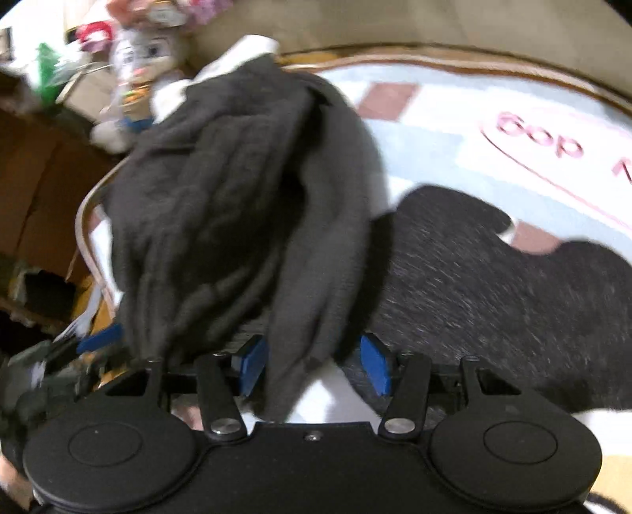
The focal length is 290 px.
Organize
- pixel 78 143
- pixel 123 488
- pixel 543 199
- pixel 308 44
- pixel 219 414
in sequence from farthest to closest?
pixel 78 143, pixel 308 44, pixel 543 199, pixel 219 414, pixel 123 488

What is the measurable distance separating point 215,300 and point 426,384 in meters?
0.164

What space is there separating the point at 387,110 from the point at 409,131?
0.044m

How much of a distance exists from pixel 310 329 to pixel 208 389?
0.372ft

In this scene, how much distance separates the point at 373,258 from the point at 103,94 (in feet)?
3.269

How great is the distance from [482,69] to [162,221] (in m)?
0.324

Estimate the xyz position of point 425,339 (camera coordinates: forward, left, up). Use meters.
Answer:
(0.160, -0.066, -0.033)

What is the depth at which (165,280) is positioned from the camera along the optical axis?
0.186 m

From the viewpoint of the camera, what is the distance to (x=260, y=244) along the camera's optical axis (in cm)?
22.0

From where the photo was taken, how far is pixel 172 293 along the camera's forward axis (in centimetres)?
19.1

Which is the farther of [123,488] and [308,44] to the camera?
[308,44]

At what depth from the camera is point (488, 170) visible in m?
0.175

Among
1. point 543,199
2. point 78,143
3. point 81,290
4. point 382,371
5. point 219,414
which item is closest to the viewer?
point 219,414

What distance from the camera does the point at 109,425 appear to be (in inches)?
1.92

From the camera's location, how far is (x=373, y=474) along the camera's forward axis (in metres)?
0.044

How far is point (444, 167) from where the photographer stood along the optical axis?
0.640 feet

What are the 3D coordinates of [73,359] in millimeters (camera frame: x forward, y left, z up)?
(161, 174, -57)

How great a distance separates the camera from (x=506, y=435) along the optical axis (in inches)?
1.85

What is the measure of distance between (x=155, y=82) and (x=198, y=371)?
0.762m

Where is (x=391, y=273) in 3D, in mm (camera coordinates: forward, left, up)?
(184, -52, 5)

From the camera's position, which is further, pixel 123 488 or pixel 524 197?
pixel 524 197

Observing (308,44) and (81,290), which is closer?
(308,44)

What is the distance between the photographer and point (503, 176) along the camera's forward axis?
0.167 m
